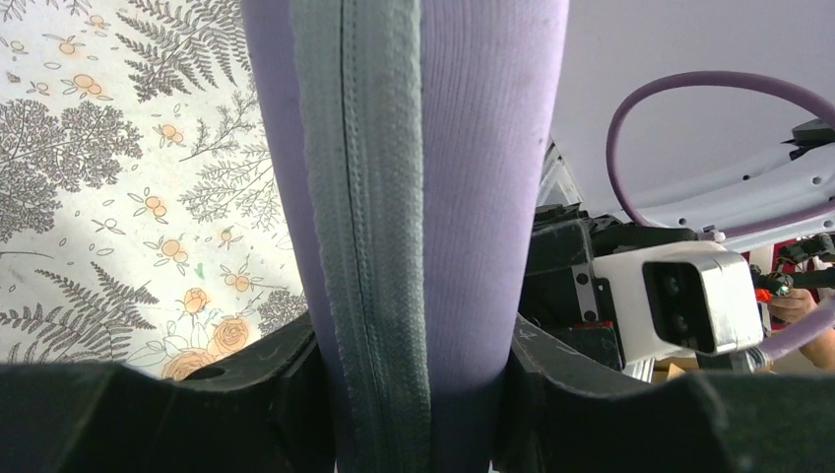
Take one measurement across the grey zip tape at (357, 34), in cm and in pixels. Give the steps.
True span ≈ 1.7 cm
Opposite edges: (318, 237), (421, 234)
Span in pixels = sqrt((421 - 318)^2 + (237 - 234)^2) = 103 px
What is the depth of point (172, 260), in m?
0.32
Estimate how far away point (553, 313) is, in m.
0.22
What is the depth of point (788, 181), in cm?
32.8
